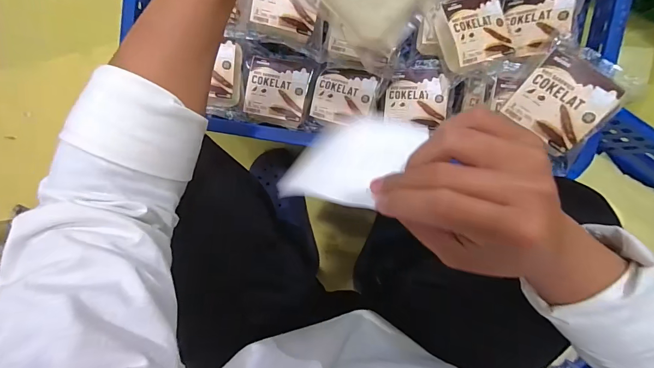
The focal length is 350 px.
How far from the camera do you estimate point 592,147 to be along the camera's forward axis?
0.411 meters

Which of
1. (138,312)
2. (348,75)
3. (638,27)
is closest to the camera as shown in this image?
(138,312)

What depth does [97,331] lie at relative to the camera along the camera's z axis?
0.586 ft

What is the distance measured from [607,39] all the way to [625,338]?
35.7 centimetres

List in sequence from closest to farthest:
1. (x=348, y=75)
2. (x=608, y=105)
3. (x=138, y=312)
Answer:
(x=138, y=312), (x=608, y=105), (x=348, y=75)

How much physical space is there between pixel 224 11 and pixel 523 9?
447mm

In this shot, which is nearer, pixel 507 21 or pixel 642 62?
pixel 507 21

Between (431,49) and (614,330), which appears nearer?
(614,330)

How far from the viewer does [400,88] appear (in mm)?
522

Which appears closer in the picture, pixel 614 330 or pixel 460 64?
pixel 614 330

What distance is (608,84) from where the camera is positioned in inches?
15.02

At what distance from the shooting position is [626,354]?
254 mm

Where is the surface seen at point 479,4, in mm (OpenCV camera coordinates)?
(207, -244, 470)

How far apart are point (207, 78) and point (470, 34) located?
365mm

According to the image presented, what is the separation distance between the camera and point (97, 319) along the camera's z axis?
0.601 feet

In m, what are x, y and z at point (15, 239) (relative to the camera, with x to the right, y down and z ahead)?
(-0.196, 0.035, 0.217)

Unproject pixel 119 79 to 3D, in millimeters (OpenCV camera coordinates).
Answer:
(-139, -70, 232)

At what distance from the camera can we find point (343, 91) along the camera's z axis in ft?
1.712

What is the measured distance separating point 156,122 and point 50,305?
12.6 cm

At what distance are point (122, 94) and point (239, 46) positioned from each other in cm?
32.5

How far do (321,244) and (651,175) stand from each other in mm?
656

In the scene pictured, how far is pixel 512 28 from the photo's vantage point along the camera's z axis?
0.500m

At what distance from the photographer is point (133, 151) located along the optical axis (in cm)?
24.2
